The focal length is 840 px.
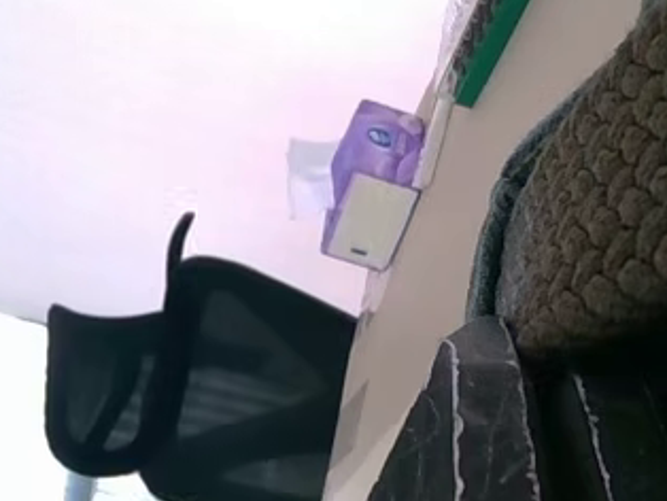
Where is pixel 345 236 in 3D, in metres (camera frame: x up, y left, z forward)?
(0.011, -0.013, 0.754)

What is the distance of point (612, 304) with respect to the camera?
68 millimetres

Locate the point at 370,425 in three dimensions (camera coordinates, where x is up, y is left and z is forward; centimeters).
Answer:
(-13.8, -3.1, 65.6)

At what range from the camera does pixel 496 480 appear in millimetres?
60

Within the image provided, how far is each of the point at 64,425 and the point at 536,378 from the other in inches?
44.95

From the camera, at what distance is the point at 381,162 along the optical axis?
2.381 ft

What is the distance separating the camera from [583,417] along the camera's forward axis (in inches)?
2.58

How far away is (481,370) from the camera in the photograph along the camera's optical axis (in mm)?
71

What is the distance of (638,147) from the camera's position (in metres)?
0.067

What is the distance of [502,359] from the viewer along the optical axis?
7.2cm

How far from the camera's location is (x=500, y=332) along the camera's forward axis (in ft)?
0.256

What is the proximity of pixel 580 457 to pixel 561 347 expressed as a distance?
0.042 feet

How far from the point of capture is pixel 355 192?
2.373ft

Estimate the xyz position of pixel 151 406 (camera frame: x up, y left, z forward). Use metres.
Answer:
(-0.206, 0.232, 1.141)

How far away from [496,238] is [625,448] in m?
0.041
